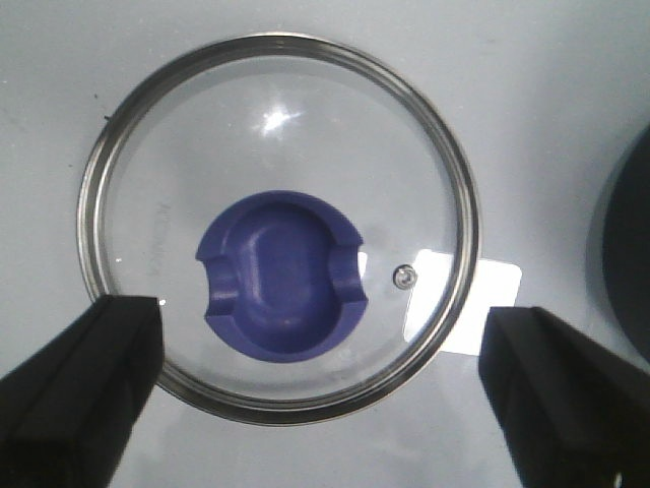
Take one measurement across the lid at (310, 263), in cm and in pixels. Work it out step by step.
Physical size ≈ 17.2 cm
Opposite edges: (159, 70), (403, 382)
Size in pixels = √((403 - 159)² + (382 - 70)²) = 396 px
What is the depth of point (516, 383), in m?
0.093
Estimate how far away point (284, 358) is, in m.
0.172
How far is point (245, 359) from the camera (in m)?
0.233
